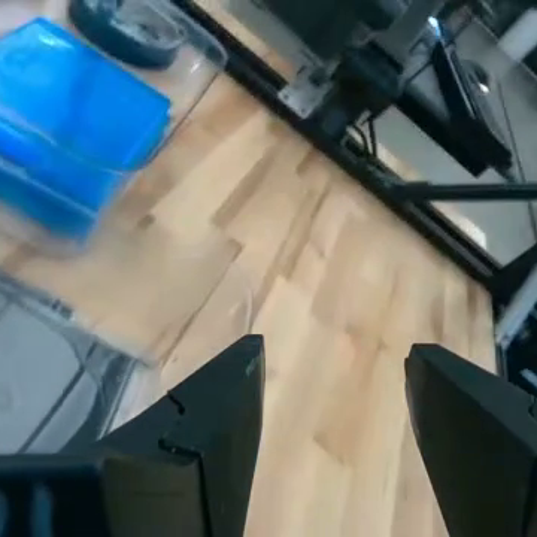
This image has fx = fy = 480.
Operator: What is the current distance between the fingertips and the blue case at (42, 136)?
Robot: 13.7 inches
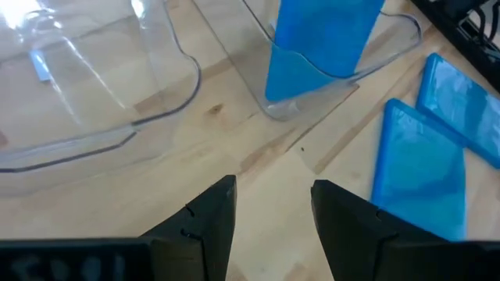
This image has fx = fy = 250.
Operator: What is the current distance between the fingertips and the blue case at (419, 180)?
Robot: 12.3 inches
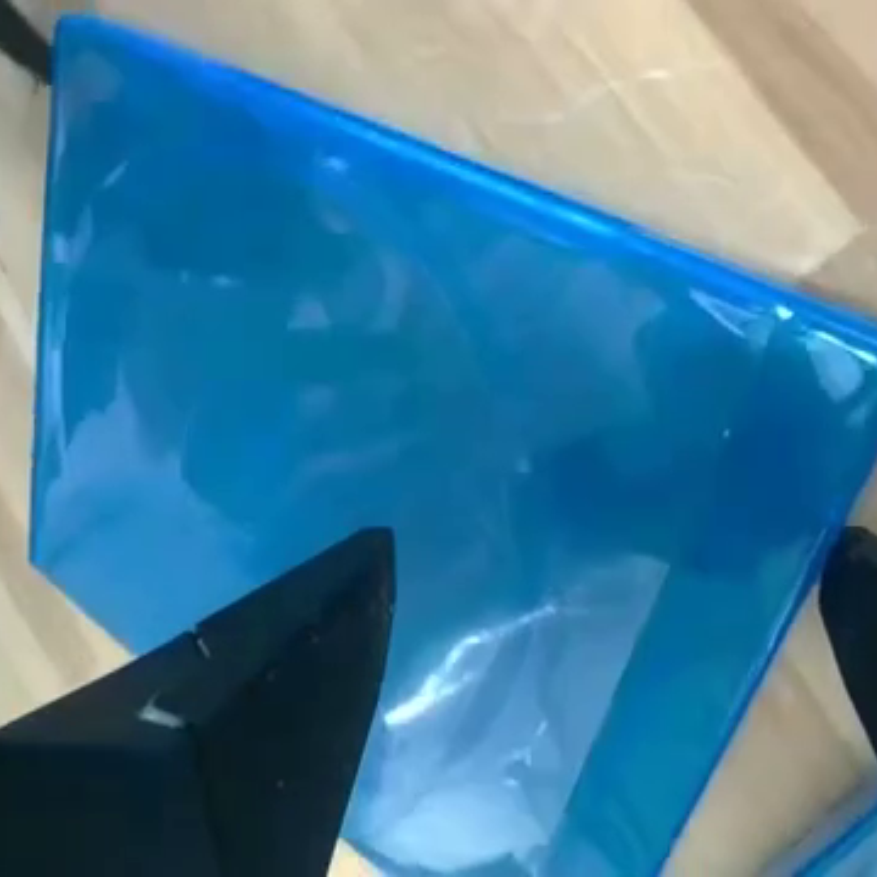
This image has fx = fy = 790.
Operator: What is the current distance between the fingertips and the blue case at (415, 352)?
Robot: 2.0 inches
